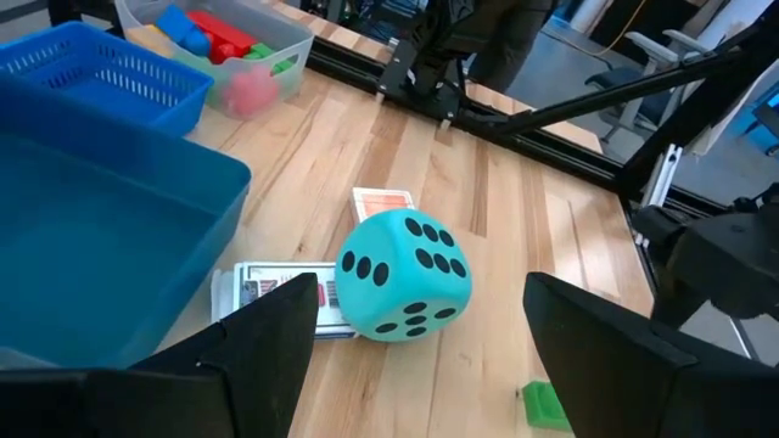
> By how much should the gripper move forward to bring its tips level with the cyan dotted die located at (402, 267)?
~5.8 inches
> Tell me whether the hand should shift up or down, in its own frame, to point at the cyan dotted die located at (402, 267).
down
